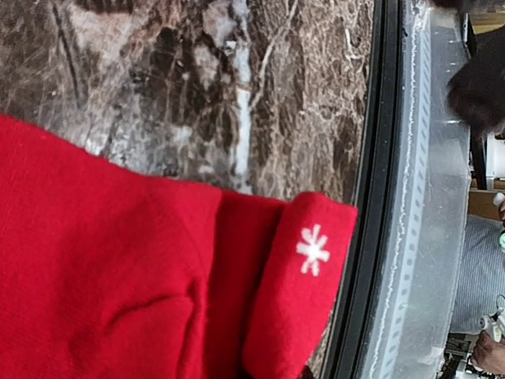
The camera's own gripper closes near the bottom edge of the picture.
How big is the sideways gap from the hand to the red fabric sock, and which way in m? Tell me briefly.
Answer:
About 0.029 meters left.
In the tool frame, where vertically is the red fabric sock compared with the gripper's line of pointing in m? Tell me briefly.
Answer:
That's 0.044 meters up, gripper frame.
